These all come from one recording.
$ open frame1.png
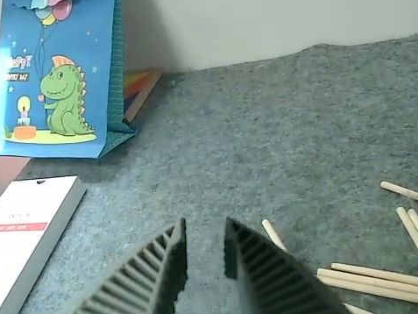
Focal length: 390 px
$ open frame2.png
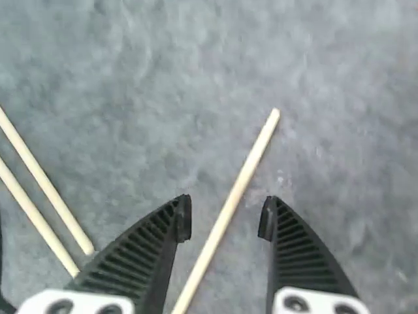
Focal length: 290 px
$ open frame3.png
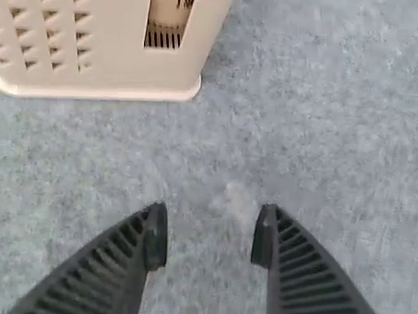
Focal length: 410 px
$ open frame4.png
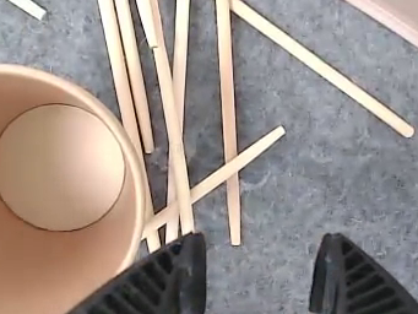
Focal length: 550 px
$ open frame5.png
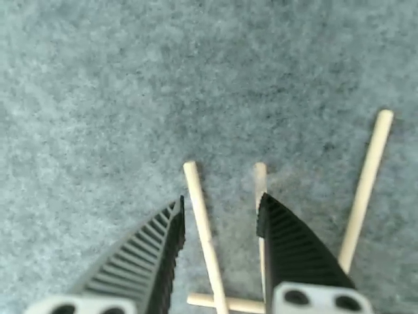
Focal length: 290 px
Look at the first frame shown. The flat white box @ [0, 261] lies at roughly 387 millimeters from the camera.
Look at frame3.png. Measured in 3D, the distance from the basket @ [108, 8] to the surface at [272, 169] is 161 millimeters.
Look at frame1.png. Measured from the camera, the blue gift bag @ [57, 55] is 493 millimeters away.
